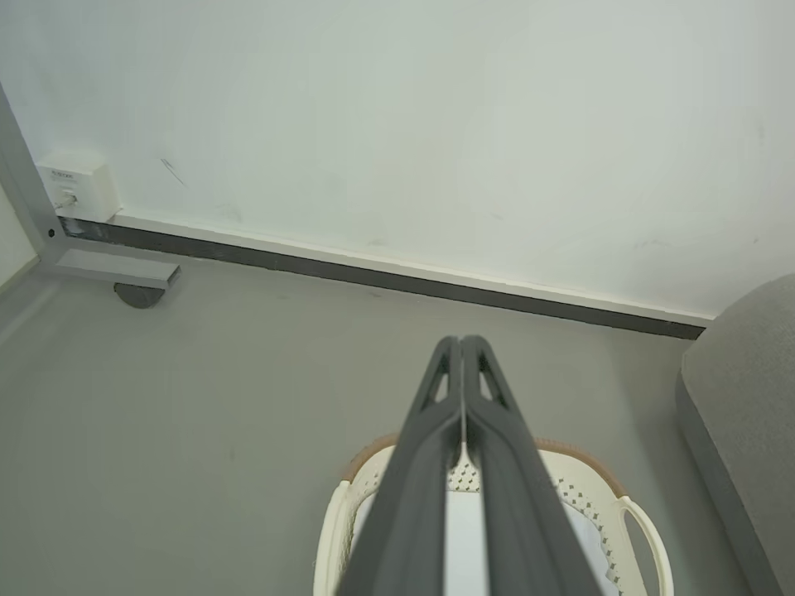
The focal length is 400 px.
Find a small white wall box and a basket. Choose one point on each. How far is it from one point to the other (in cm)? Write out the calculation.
Small white wall box: pixel (75, 181), depth ≈ 60.7 cm
Basket: pixel (619, 531), depth ≈ 41.5 cm
Difference across the image ≈ 88.0 cm
Depth difference = 60.7 - 41.5 = 19.2 cm
Straight-line distance = √(difference across the image² + depth difference²) = √(88.0² + 19.2²) = 90.1 cm
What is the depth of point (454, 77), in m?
0.563
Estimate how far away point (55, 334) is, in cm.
57.2
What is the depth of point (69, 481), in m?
0.444
